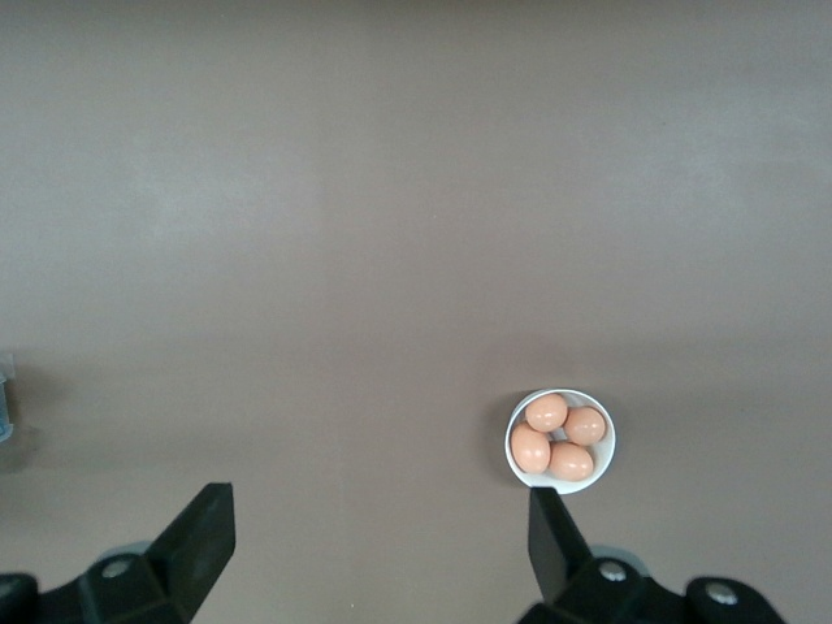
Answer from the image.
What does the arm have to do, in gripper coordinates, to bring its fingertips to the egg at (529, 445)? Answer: Shift 0.133m to the right, 0.124m down and 0.362m forward.
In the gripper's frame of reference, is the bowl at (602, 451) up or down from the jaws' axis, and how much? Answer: It's 0.134m down in the gripper's frame.
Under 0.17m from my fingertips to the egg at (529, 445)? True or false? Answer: false
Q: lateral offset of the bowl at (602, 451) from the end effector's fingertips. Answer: Probably 0.214m to the right.
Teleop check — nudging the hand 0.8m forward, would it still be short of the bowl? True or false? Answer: false
